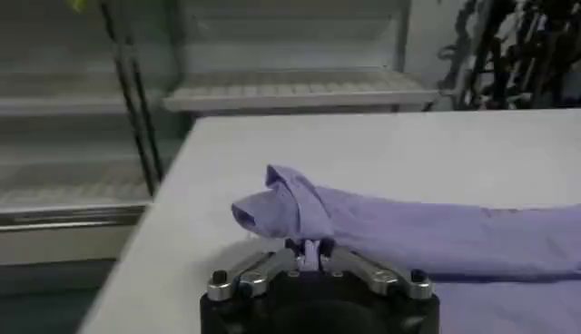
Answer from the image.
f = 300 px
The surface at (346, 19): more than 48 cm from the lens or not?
Yes.
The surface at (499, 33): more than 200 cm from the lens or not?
No.
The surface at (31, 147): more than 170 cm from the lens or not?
No.
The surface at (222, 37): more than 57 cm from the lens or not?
Yes.
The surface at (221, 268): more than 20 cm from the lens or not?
Yes.
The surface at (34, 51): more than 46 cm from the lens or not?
Yes.
